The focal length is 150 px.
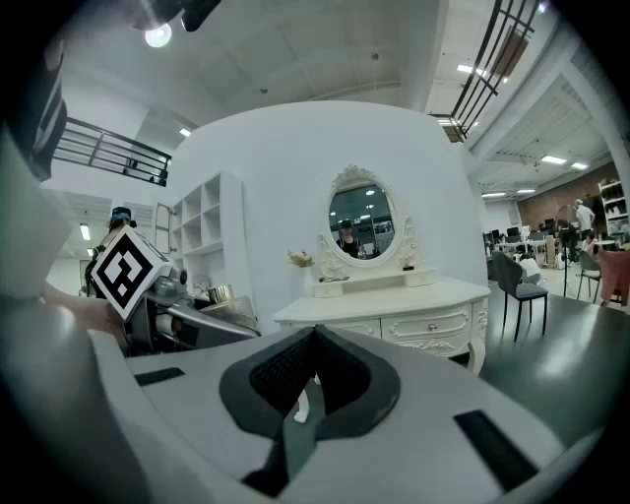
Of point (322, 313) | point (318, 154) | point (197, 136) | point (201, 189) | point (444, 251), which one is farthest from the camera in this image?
point (197, 136)

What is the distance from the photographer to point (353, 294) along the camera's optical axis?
83.9 centimetres

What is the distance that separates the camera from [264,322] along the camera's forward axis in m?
1.18

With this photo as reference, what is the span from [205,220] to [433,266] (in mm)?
1828

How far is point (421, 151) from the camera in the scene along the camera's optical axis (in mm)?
818

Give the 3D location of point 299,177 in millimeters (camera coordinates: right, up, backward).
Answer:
(-126, 581, -1081)

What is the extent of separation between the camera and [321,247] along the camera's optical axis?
1.01 m

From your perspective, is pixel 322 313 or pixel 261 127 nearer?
pixel 322 313

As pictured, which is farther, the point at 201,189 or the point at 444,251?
the point at 201,189

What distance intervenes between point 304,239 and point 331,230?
0.20m

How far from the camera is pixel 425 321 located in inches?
18.28

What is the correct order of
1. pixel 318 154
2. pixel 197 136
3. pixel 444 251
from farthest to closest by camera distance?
pixel 197 136
pixel 318 154
pixel 444 251

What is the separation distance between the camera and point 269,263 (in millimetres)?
1164

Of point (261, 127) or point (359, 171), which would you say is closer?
point (359, 171)

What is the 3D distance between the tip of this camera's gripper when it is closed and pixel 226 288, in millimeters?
112

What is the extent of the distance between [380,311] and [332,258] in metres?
0.51

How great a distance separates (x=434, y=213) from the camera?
2.665ft

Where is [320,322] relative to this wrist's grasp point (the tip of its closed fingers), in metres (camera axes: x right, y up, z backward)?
(0.025, -0.240, -0.481)

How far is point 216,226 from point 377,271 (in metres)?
1.40

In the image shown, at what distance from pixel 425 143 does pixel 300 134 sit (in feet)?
3.31

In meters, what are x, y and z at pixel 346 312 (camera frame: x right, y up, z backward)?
(0.128, -0.250, -0.585)

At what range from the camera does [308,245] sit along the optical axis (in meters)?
1.06

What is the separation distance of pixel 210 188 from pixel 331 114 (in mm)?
1295

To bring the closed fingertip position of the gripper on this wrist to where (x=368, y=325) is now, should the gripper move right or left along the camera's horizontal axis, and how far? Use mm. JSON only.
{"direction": "right", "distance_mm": 218}

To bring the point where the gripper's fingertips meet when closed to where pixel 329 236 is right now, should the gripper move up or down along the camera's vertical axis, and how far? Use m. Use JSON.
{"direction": "up", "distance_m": 0.158}

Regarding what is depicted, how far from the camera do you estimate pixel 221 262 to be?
1.32 meters

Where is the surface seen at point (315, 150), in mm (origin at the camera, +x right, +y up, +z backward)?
(-4, 809, -1042)
